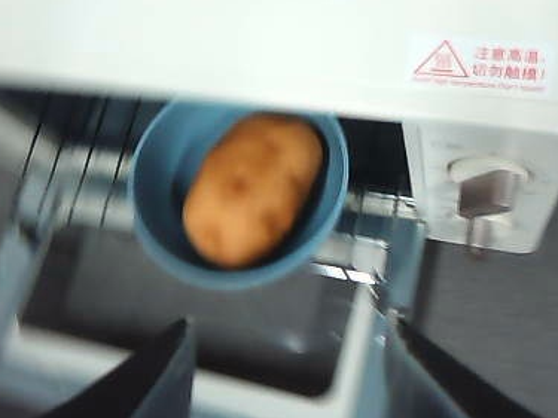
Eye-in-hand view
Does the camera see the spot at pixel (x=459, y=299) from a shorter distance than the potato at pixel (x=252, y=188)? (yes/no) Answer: No.
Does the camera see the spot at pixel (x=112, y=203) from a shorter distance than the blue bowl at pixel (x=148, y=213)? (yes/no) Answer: No.
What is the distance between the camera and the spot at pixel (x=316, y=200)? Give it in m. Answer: That's 0.370m.
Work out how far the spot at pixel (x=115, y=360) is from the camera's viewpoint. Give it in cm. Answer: Looks like 44.3cm.
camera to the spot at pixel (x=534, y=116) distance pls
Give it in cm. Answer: About 25.5cm from the camera.
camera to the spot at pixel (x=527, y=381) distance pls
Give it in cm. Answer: Looks like 41.6cm.
